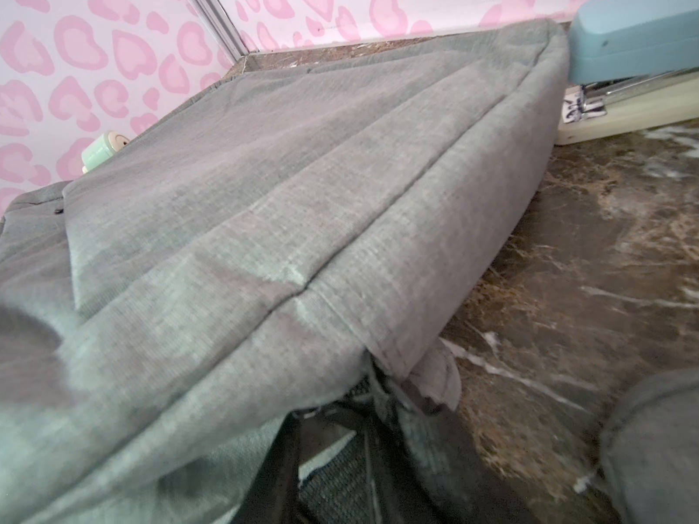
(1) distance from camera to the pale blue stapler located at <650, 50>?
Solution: about 163 mm
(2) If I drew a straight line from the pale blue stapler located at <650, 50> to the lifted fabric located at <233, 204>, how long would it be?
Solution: about 223 mm
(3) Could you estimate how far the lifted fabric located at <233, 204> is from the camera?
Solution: about 107 mm
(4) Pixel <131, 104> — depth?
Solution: about 555 mm
